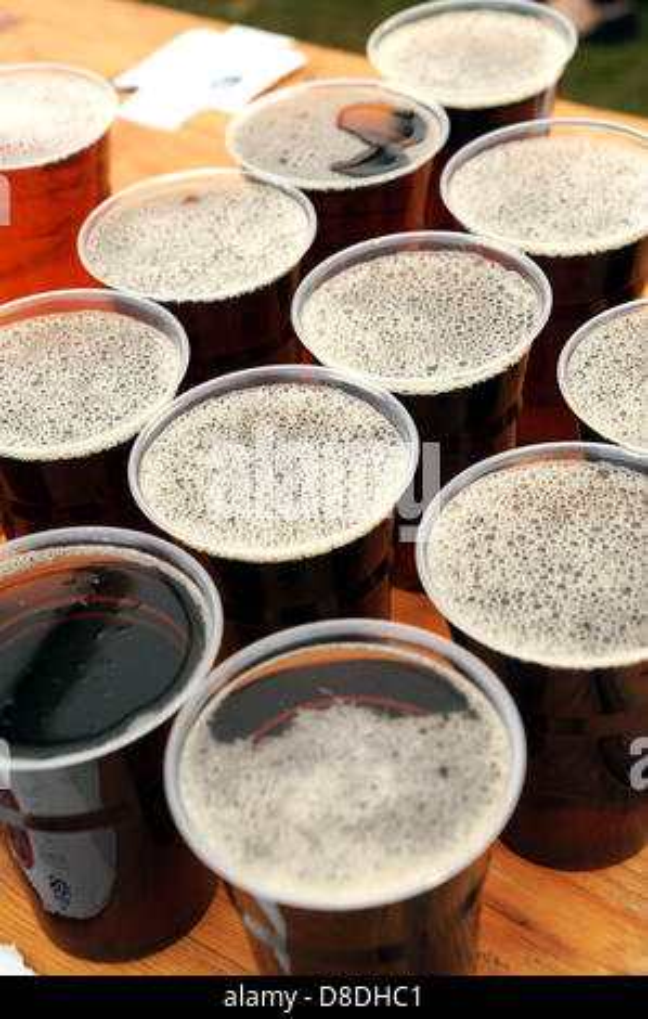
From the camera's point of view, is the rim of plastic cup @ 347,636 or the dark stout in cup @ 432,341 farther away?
dark stout in cup
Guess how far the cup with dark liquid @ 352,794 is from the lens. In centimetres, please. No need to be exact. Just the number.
50
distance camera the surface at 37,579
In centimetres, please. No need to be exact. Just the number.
58
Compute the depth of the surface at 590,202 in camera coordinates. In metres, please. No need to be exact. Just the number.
0.71
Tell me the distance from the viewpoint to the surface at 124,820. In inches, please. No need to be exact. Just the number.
21
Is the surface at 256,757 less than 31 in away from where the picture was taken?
Yes.
